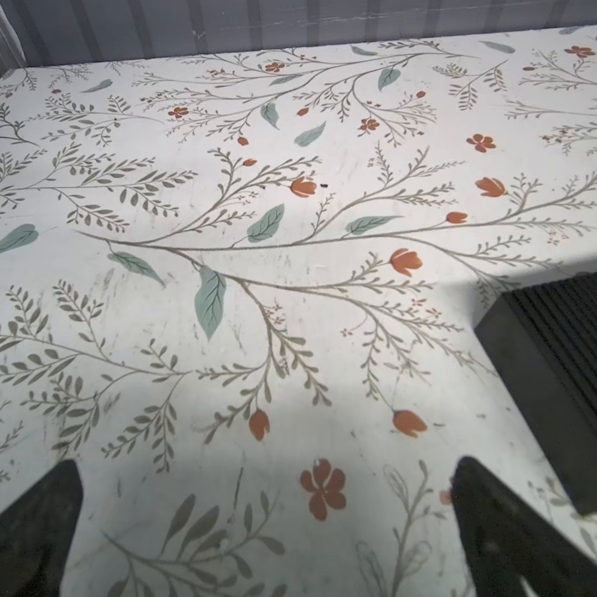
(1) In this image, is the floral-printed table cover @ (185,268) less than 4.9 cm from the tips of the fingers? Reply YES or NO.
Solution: NO
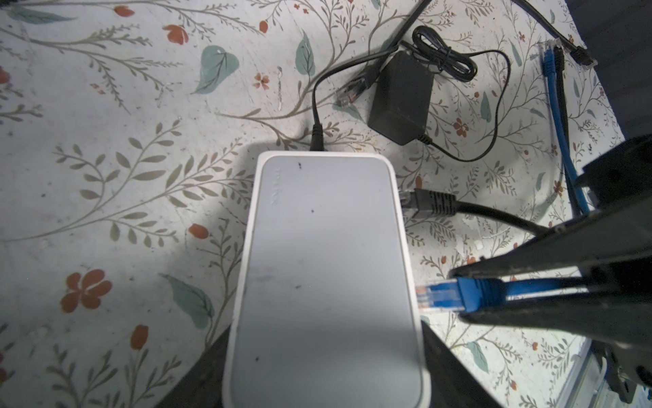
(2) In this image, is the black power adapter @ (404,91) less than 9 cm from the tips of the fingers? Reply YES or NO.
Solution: NO
